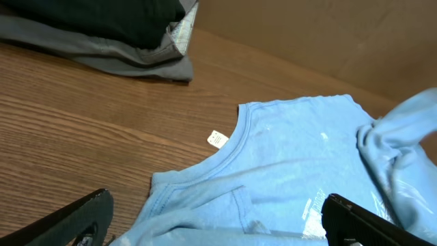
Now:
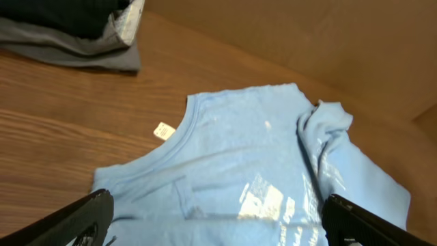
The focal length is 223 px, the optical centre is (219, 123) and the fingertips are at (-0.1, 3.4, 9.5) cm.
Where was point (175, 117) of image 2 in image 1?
[227, 126]
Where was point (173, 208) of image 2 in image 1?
[232, 220]
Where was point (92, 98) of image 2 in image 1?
[148, 105]
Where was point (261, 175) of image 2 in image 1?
[324, 191]
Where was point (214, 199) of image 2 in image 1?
[274, 213]
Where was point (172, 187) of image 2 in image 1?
[230, 197]
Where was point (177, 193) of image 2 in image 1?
[236, 204]
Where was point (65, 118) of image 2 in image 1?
[124, 123]
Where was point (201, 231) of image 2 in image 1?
out of view
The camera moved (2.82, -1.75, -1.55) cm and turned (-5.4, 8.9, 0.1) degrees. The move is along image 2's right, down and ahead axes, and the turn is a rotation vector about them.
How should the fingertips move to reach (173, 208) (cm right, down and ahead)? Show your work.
In image 1: (232, 220)
Lens distortion: small
With the camera's turn undone = (232, 220) rotated by (5.4, -8.9, -0.1) degrees = (198, 196)
Shift in x = 198 - 173 = 25 px
Pixels from centre = 198 - 219 = -21 px
Depth = (focal length * move right - pixels from centre * move ahead) / shift = (223 * 2.82 - (-21) * (-1.55)) / 25 = (628.86 - 32.55) / 25 = 596.31 / 25 = 23.9 cm
Right of the camera: about -5.0 cm
Down from the camera: about 9.2 cm
Offset = (right, down, depth) - fingertips = (-5.0, 9.2, 23.9) - (-0.1, 3.4, 9.5) = (-4.9, 5.8, 14.4) cm
Is that point where the fingertips would close? no
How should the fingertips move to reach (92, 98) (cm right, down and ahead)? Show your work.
In image 1: (148, 105)
Lens distortion: small
With the camera's turn undone = (148, 105) rotated by (5.4, -8.9, -0.1) degrees = (106, 82)
Shift in y = 82 - 98 = -16 px
Pixels from centre = 82 - 123 = -41 px
Depth = (focal length * move down - pixels from centre * move ahead) / shift = (223 * (-1.75) - (-41) * (-1.55)) / (-16) = (-390.25 - 63.55) / (-16) = -453.8 / (-16) = 28.4 cm
Right of the camera = (x - centre x) * depth / focal length = (92 - 219) * 28.4 / 223 = -16.2 cm
Down from the camera = (y - centre y) * depth / focal length = (98 - 123) * 28.4 / 223 = -3.2 cm
Offset = (right, down, depth) - fingertips = (-16.2, -3.2, 28.4) - (-0.1, 3.4, 9.5) = (-16.1, -6.6, 18.9) cm
Is that point where the fingertips would close? no
